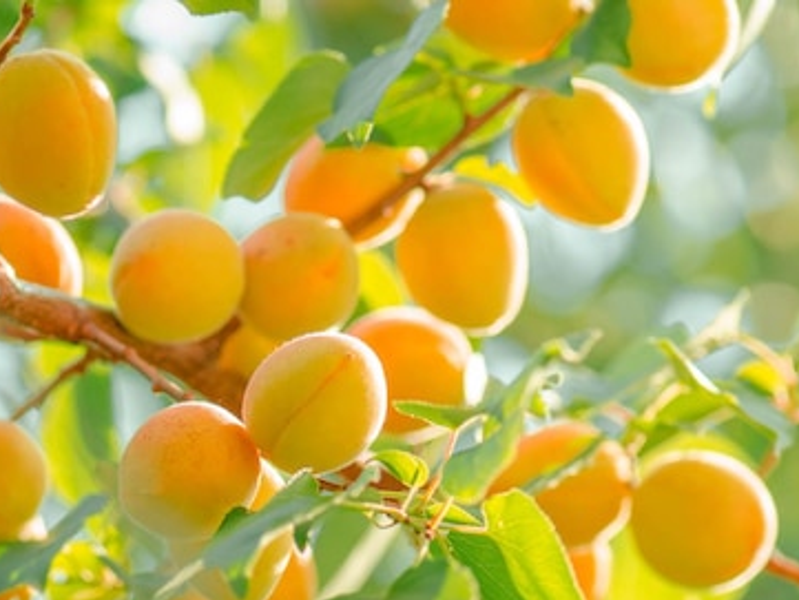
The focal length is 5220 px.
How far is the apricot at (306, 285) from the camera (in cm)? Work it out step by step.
Opposite edges: (286, 214), (286, 341)
Actual size: about 4.1 cm
Apparent size = 341 - 214 = 127 px
Depth = focal length * actual size / apparent size = 5220 * 4.1 / 127 = 168.5 cm
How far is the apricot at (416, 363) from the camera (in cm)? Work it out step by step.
Opposite edges: (377, 309), (422, 434)
Actual size: about 4.3 cm
Apparent size = sqrt((422 - 377)^2 + (434 - 309)^2) = 133 px
Depth = focal length * actual size / apparent size = 5220 * 4.3 / 133 = 168.8 cm
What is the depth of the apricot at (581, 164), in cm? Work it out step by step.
Opposite edges: (581, 79), (581, 226)
Actual size: about 4.8 cm
Apparent size = 226 - 79 = 147 px
Depth = focal length * actual size / apparent size = 5220 * 4.8 / 147 = 170.4 cm
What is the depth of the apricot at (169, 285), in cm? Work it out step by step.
Opposite edges: (177, 209), (177, 345)
Actual size: about 4.4 cm
Apparent size = 345 - 209 = 136 px
Depth = focal length * actual size / apparent size = 5220 * 4.4 / 136 = 168.9 cm
